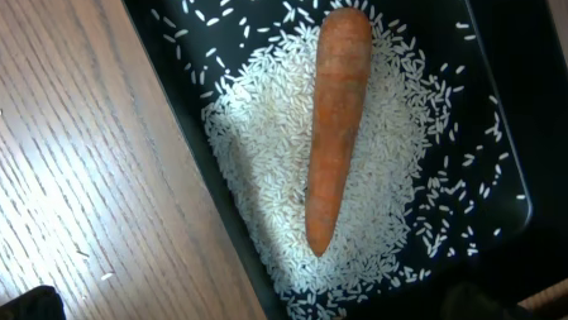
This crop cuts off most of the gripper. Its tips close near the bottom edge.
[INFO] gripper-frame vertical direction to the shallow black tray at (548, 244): down
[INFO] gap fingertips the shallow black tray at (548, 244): 9.1 inches
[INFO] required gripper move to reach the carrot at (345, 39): 1.8 inches right, 1.5 inches up, 5.3 inches forward
